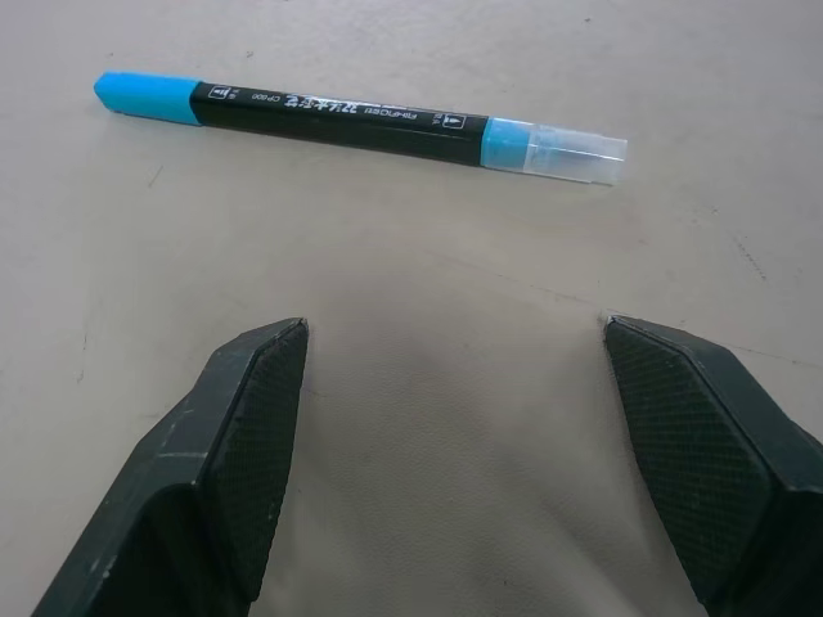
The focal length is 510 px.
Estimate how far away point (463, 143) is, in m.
0.12
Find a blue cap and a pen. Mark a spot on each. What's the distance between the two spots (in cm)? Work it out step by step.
Blue cap: at (158, 97), depth ~ 13.8 cm
Pen: at (504, 144), depth ~ 11.7 cm
Offset across the image ~ 9.3 cm
Depth offset = 13.8 - 11.7 = 2.1 cm
Total distance = sqrt(offset across the image**2 + depth offset**2) = sqrt(9.3**2 + 2.1**2) = 9.5 cm
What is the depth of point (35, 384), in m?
0.11
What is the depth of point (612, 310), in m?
0.11
